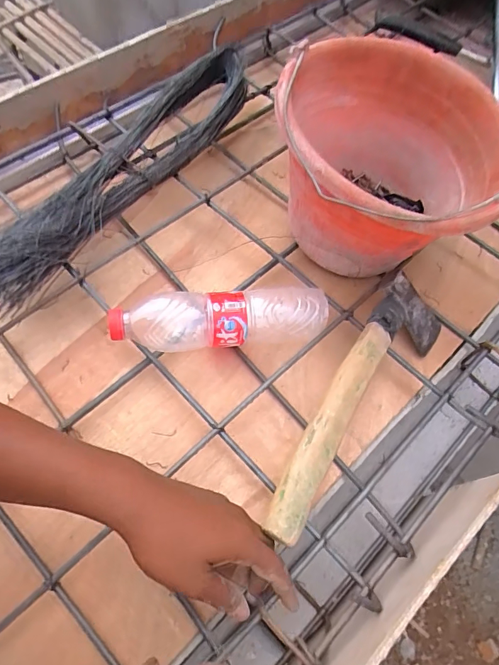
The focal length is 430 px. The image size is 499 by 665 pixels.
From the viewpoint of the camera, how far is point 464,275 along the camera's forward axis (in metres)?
0.558

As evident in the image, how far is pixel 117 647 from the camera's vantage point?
360 millimetres

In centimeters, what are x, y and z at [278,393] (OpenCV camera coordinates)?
(3.2, 6.8, 47.8)

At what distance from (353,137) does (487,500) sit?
17.19 inches

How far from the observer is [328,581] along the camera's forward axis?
442 mm

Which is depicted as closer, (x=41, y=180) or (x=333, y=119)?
(x=333, y=119)

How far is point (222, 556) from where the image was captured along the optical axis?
0.307m

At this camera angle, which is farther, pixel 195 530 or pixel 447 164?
pixel 447 164

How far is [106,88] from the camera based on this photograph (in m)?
0.664

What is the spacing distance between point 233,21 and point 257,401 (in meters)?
0.625

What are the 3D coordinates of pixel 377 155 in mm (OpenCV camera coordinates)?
(163, -223, 558)

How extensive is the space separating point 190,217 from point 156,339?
206 mm

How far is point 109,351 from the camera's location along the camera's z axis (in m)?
0.504

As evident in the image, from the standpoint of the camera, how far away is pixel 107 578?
38.9 centimetres

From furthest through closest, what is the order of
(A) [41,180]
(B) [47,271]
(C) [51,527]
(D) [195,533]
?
(A) [41,180] → (B) [47,271] → (C) [51,527] → (D) [195,533]

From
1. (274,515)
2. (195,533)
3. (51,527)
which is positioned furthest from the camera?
(51,527)

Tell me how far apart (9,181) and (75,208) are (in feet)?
0.601

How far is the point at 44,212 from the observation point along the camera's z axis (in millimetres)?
494

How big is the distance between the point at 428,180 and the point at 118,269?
1.307 ft

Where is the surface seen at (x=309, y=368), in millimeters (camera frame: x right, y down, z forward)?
(68, 41, 492)

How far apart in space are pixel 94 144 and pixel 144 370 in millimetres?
365

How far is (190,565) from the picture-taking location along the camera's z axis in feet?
0.967

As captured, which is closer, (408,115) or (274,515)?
(274,515)
